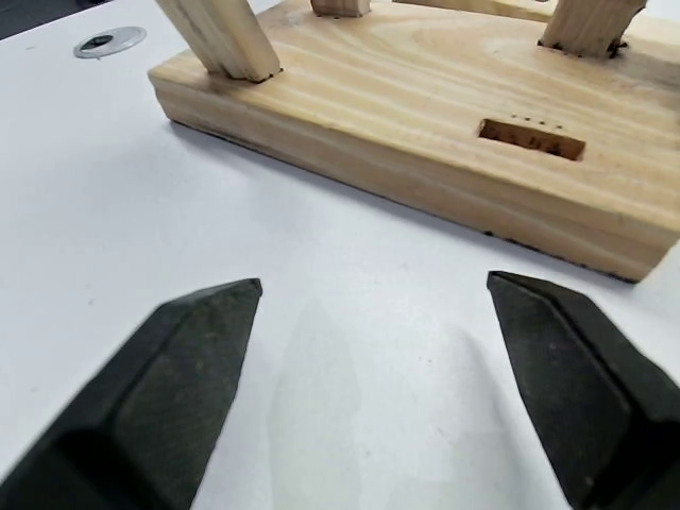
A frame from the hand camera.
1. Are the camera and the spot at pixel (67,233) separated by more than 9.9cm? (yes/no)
Yes.
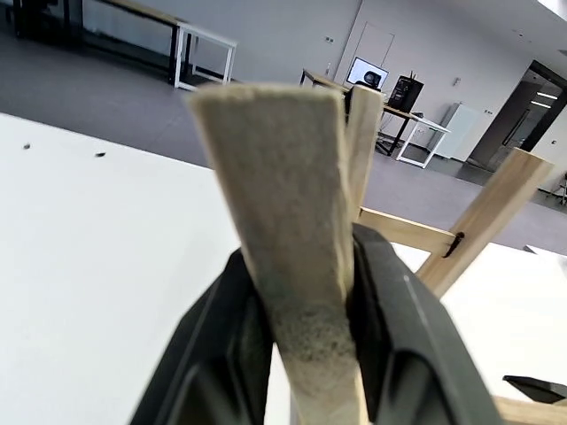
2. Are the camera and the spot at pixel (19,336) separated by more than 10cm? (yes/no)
Yes.
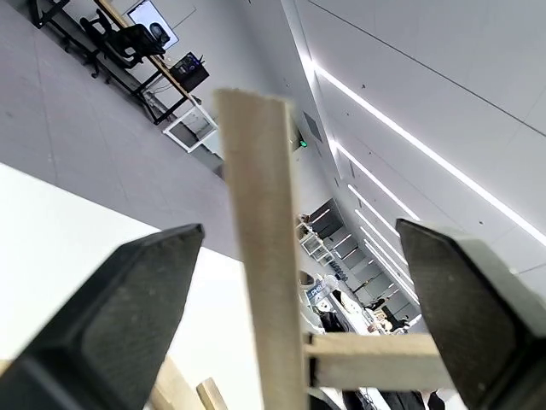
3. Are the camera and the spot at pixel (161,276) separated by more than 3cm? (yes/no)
Yes.
